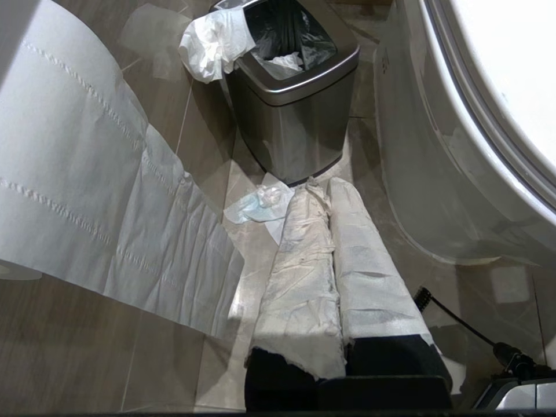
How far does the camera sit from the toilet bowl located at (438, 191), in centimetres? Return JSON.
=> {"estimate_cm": 54.0}
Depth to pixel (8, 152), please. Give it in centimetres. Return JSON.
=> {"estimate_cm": 12.8}
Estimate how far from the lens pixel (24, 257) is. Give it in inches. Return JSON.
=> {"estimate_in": 5.1}
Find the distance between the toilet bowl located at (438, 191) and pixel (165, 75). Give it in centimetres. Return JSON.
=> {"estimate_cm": 41.2}
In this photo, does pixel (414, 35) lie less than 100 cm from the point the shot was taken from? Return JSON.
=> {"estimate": true}
